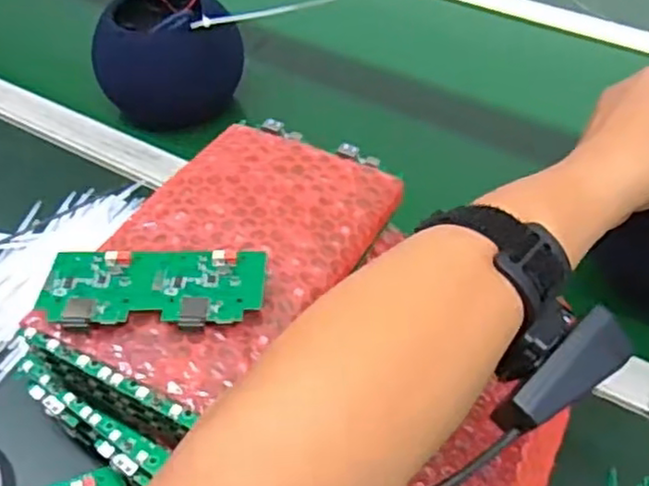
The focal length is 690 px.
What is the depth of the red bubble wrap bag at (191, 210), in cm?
40.2
